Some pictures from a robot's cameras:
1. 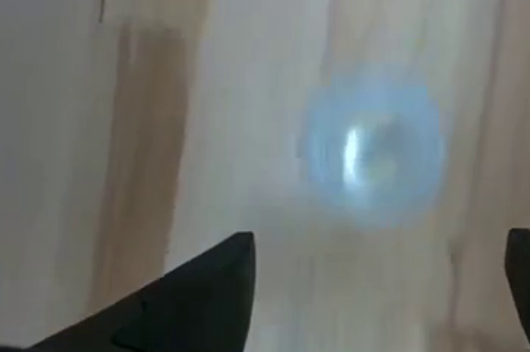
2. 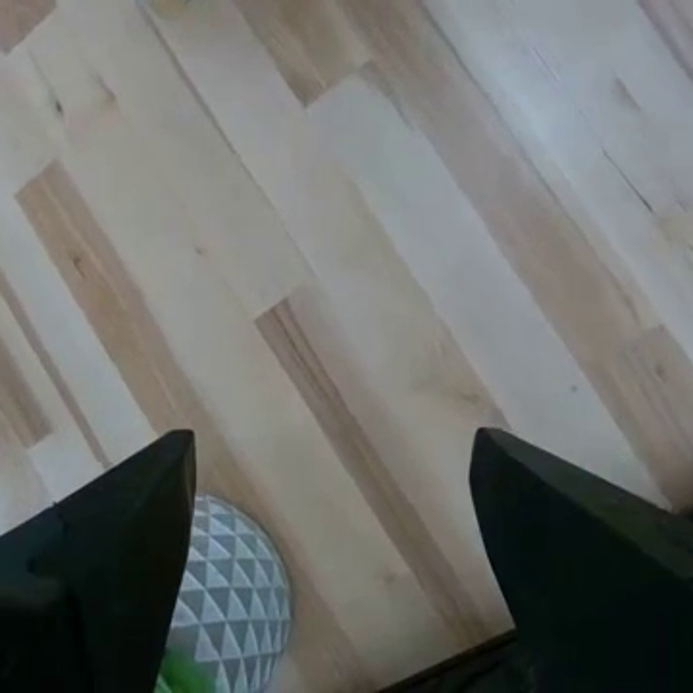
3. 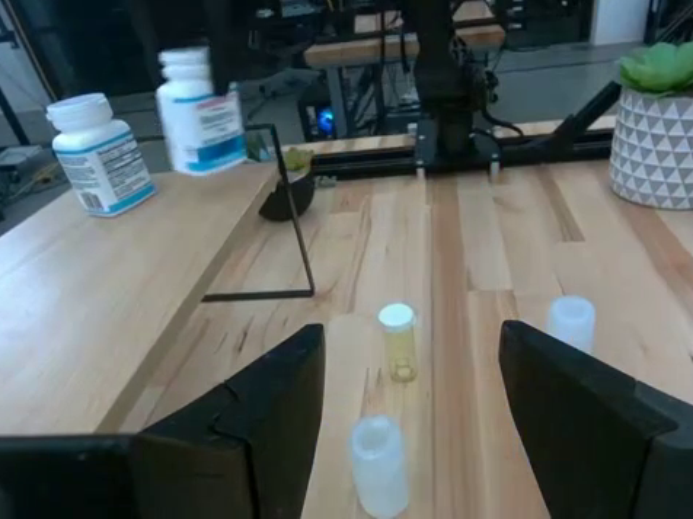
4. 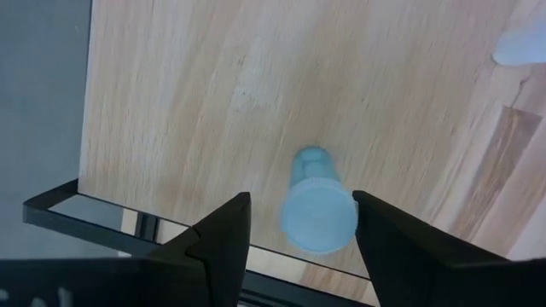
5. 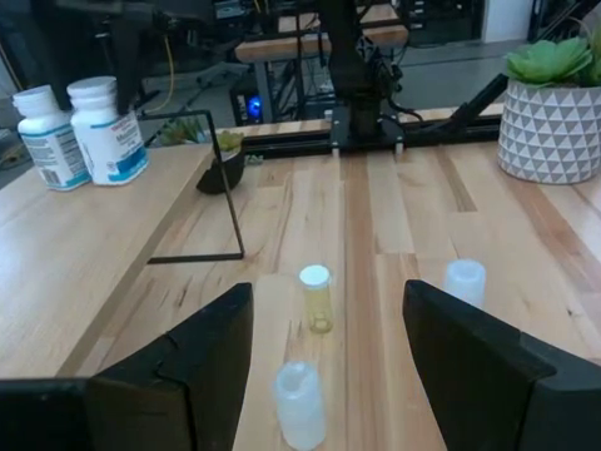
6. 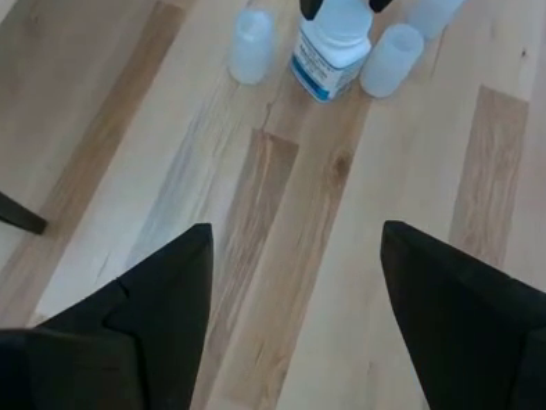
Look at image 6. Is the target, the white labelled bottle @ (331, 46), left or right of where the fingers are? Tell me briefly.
Right, no doubt.
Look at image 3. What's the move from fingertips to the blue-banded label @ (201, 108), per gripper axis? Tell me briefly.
0.127 meters left, 0.045 meters up and 0.246 meters forward in the hand's frame.
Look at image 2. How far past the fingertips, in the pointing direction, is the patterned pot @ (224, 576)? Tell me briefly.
Estimated 0.142 meters.
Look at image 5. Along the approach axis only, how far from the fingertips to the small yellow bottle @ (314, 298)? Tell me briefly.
0.214 meters from the fingertips.
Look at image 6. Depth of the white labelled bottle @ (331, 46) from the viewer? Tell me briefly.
0.315 meters or so.
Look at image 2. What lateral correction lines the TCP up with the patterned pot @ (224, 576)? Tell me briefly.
Approximately 0.037 meters left.
